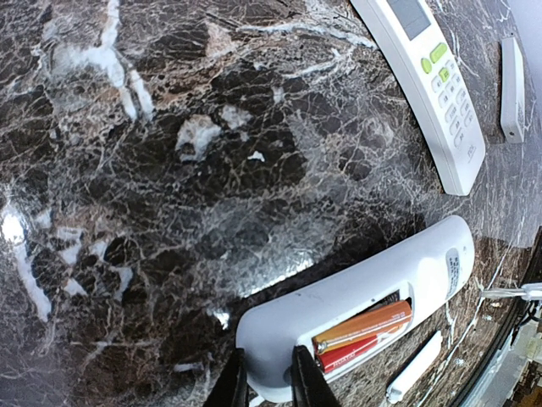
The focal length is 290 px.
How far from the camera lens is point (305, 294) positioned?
103mm

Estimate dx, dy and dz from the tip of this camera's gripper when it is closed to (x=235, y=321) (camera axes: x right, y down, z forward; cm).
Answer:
(-1.3, -1.1, 0.9)

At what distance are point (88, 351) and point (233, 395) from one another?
53mm

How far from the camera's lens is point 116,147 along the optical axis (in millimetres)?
80

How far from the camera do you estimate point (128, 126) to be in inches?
3.18

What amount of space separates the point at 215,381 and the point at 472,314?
244mm

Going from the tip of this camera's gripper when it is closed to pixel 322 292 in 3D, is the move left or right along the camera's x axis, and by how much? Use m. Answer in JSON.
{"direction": "right", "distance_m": 0.019}

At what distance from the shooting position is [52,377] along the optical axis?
2.77 inches

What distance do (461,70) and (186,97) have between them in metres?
0.212

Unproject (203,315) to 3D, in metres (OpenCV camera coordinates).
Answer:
(-0.021, 0.039, 0.096)

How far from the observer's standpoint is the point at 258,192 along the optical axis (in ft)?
0.335

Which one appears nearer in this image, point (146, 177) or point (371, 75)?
point (146, 177)

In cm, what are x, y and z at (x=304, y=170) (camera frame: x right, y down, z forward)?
(1.6, -1.3, 11.1)

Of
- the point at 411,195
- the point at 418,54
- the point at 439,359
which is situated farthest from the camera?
the point at 439,359

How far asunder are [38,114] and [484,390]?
54.6cm

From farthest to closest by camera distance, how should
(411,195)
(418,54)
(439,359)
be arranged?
(439,359) → (411,195) → (418,54)

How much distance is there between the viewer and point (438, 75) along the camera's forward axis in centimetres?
12.9

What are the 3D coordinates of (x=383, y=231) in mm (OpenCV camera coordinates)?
(59, 13, 134)

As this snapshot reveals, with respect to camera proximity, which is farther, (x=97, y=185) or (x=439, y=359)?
(x=439, y=359)

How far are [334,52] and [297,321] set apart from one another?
11.1cm

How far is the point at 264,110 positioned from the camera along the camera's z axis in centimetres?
10.1

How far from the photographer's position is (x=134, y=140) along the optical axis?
0.082m

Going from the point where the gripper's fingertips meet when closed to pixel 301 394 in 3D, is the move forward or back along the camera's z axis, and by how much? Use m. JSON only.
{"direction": "back", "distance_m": 0.021}

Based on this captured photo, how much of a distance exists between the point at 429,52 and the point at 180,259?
6.25 inches

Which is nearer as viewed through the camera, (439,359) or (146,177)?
(146,177)

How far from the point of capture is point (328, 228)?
0.118 metres

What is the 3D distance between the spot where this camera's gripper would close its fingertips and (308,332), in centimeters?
1.6
